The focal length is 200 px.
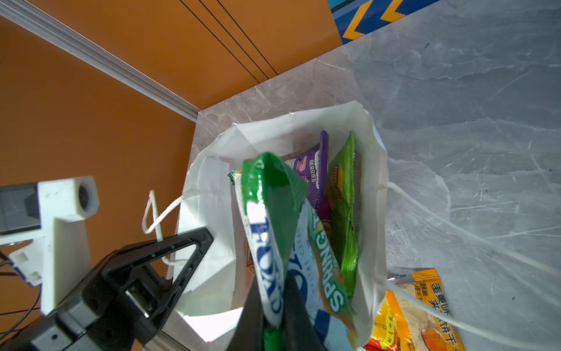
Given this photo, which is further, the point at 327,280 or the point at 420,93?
the point at 420,93

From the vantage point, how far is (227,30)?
0.500m

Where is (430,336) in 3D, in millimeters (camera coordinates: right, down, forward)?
(199, 197, 249)

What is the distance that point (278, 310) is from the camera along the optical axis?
2.77 inches

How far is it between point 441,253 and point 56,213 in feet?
1.407

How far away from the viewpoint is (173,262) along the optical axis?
0.607 feet

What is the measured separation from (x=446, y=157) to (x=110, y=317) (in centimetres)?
44.2

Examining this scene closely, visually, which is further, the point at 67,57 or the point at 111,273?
the point at 67,57

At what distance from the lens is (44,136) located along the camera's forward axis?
0.492 m

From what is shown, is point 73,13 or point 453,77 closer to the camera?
point 453,77

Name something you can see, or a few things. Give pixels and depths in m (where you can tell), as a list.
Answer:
- paper bag (210, 194): 0.201 m
- purple packet (317, 169)
- bright green packet (345, 218)
- green-white packet (324, 267): 0.115 m

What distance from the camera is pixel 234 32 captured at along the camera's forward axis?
503 mm

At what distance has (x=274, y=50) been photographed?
0.541 meters

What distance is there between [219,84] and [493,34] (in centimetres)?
65.8

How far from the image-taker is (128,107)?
0.650m

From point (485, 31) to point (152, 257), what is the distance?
556 mm

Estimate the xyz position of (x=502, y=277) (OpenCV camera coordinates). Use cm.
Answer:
(28.6, 12.5, 24.6)

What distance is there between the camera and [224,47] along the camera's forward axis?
1.792 ft
